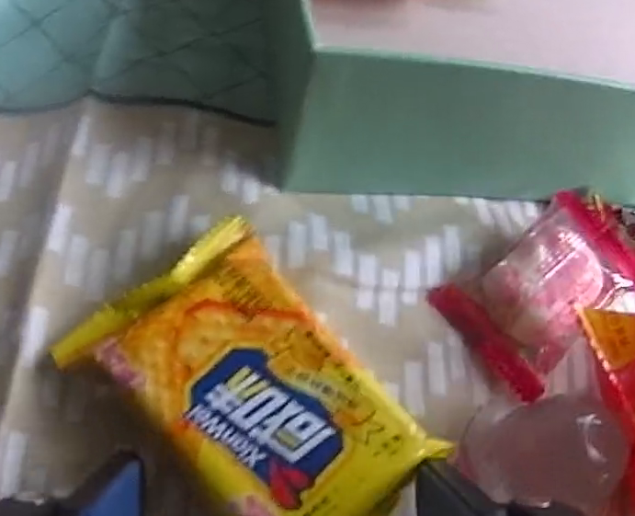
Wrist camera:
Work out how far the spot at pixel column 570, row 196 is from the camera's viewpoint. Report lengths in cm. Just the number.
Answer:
22.0
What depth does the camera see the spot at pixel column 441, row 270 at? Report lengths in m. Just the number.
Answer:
0.209
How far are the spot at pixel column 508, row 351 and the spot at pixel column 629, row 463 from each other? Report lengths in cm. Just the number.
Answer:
5.0
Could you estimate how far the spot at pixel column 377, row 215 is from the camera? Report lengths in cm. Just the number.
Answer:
21.8
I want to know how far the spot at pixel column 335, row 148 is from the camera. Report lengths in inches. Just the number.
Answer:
7.9
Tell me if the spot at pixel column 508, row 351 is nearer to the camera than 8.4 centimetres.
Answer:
No.
